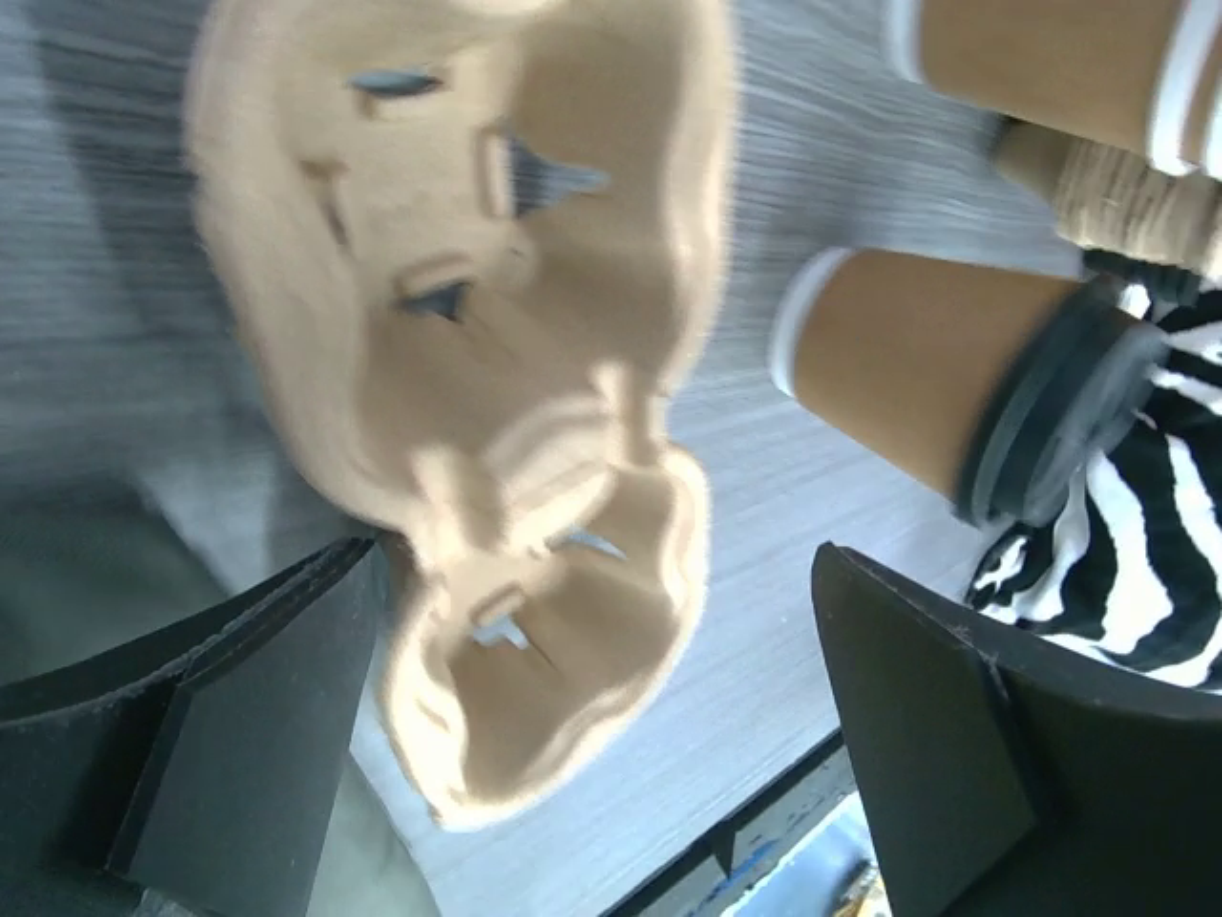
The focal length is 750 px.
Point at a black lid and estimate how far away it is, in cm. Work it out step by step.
Position in the image: (1066, 402)
Edge pixels: (968, 520), (1134, 320)
Span in the image = sqrt((1134 - 968)^2 + (520 - 320)^2) = 260 px
True span: about 7.4 cm
Distance = focal length * true span / span in the image = 750 * 7.4 / 260 = 21.3 cm
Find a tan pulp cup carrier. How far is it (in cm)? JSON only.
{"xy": [499, 430], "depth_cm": 15.3}
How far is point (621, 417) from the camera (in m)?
0.182
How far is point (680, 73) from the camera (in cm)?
14.5
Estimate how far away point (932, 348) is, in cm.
23.1
